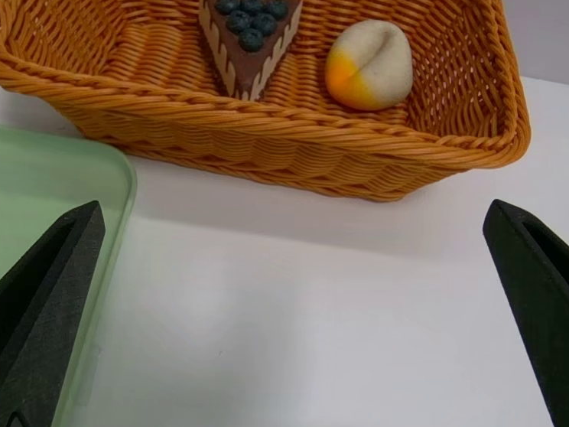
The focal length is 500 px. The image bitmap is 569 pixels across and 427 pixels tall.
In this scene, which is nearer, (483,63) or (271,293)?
(271,293)

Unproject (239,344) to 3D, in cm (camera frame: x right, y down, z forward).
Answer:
(-2.5, 7.2, 26.9)

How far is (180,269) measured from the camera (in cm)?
28.8

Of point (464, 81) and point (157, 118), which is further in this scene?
point (464, 81)

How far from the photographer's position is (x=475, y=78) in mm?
323

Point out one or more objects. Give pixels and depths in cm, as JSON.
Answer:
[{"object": "orange basket", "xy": [291, 128], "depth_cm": 24.9}, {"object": "bench", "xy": [245, 342], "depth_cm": 27.0}]

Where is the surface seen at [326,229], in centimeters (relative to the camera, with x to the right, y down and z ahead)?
(2.7, 1.1, 32.3)

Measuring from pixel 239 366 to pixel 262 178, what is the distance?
0.126 metres

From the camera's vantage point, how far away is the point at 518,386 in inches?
11.24

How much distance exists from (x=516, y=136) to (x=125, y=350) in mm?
236

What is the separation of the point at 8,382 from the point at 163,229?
239mm

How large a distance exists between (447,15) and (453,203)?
13.6 cm

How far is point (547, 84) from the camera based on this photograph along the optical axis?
1.493 ft

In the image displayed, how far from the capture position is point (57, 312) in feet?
0.277

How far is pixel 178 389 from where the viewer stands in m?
0.249

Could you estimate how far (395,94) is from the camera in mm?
354

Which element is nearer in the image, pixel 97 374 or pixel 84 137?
pixel 97 374

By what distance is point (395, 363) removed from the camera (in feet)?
0.917
